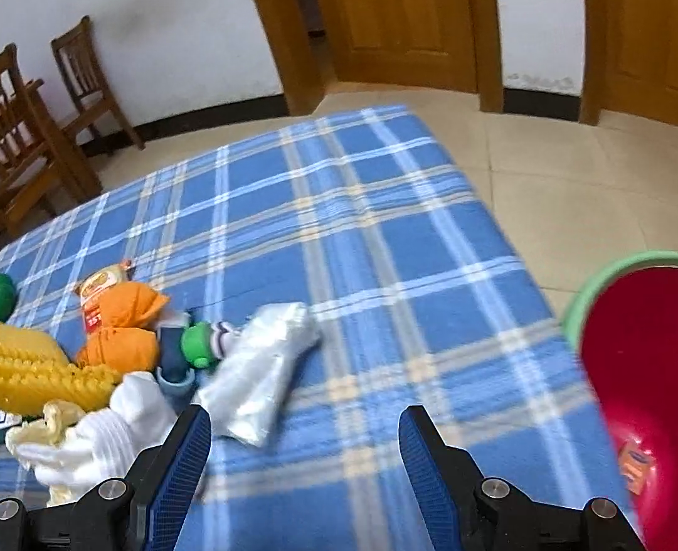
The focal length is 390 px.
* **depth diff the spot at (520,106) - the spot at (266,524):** 126.6 cm
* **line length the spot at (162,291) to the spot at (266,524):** 17.2 cm
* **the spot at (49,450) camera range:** 10.6 cm
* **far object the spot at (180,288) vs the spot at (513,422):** The spot at (180,288)
